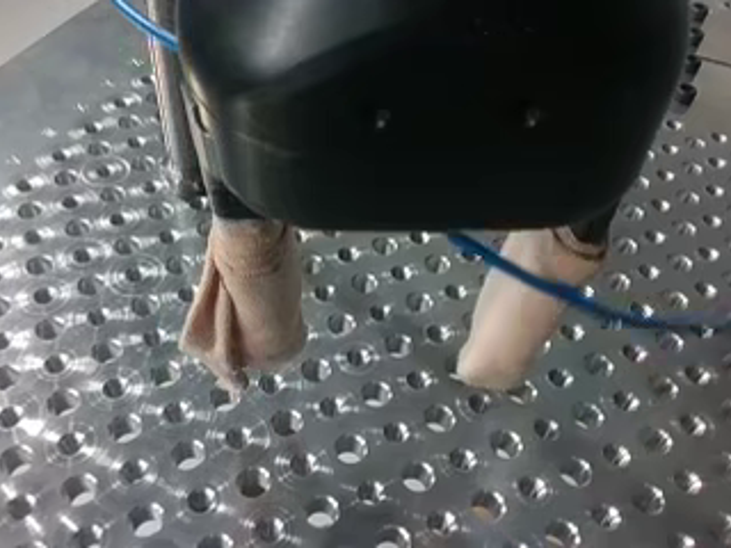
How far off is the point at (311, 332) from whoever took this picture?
9in
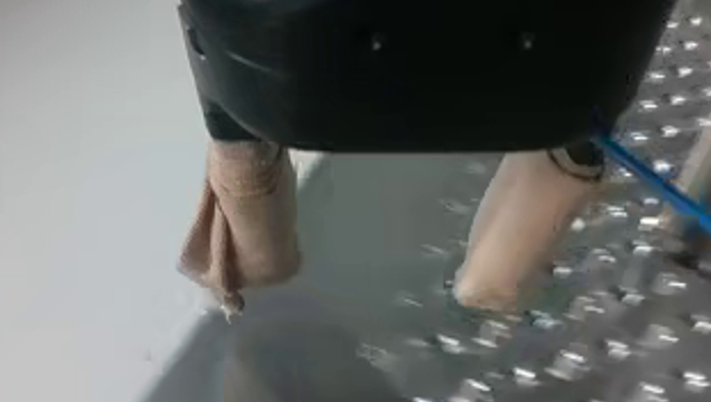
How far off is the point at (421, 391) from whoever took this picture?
7in
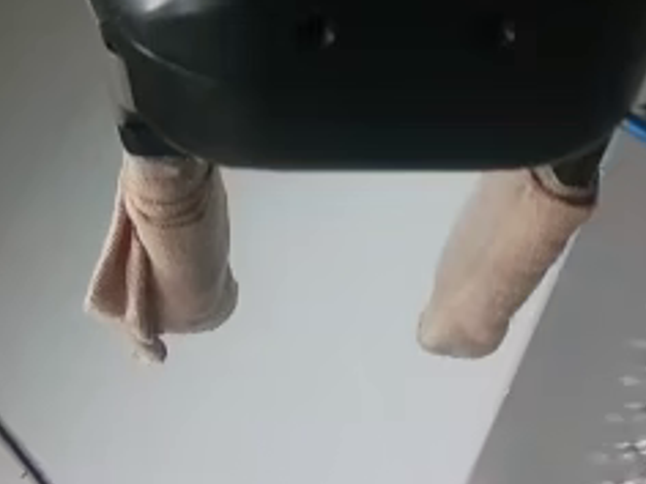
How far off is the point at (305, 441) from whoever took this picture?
17in
